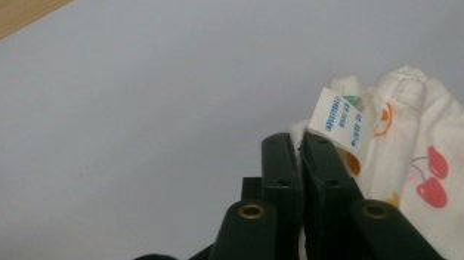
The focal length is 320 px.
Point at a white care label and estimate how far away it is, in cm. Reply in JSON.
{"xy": [339, 123], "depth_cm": 12.7}
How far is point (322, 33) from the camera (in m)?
0.279
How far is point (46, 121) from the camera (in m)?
0.239
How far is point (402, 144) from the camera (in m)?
0.142
